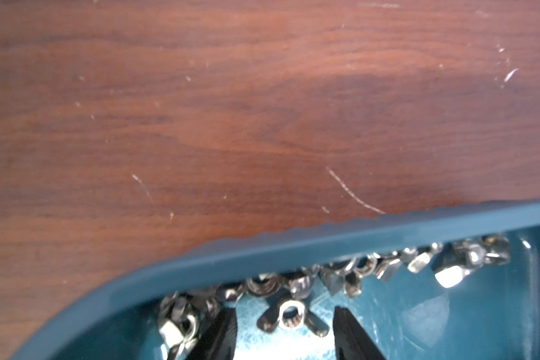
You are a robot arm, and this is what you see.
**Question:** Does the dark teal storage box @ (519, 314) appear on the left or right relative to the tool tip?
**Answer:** right

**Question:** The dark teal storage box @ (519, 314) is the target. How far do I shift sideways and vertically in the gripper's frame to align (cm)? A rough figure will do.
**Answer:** 15 centimeters to the right and 4 centimeters down

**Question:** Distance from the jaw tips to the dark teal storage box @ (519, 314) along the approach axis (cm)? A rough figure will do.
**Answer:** 3 centimeters

